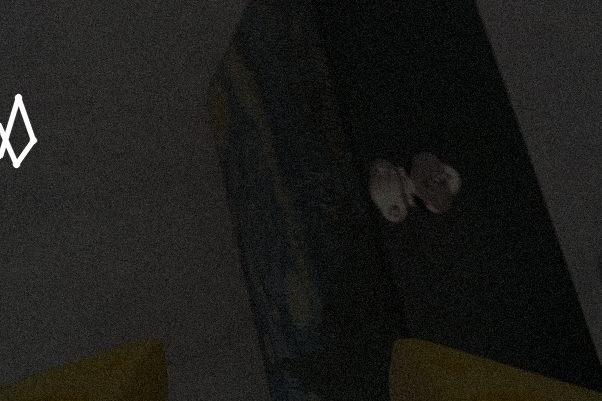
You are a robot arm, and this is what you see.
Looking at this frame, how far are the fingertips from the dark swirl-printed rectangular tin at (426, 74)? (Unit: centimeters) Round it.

14cm

